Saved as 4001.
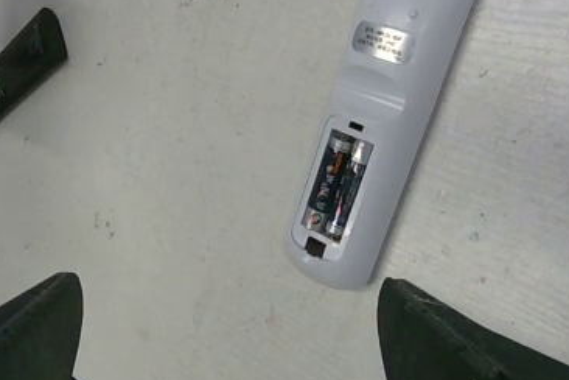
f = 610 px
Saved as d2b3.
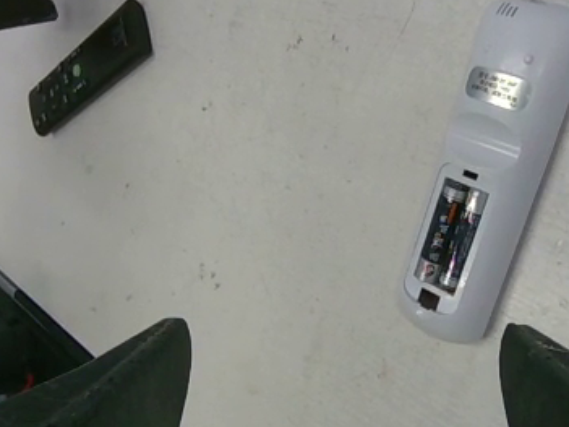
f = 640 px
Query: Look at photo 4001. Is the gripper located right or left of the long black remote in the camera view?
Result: Right.
